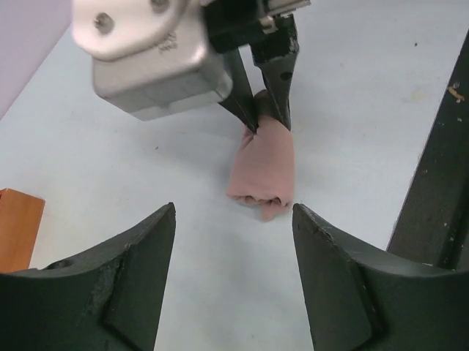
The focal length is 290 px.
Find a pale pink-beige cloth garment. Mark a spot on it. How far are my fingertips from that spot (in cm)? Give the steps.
Where the fingertips would meet: at (233, 211), depth: about 14.9 cm
Pale pink-beige cloth garment: at (261, 182), depth: about 20.8 cm
Ahead = object depth - fingertip depth = 20.8 - 14.9 = 5.9 cm
Right of the fingertips: about 1.9 cm
Down from the fingertips: about -1.4 cm
Distance = sqrt(ahead^2 + right^2 + down^2) = sqrt(5.9^2 + 1.9^2 + (-1.4)^2) = 6.4 cm
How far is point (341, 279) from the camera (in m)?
0.081
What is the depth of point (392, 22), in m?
0.256
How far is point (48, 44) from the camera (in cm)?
60.1
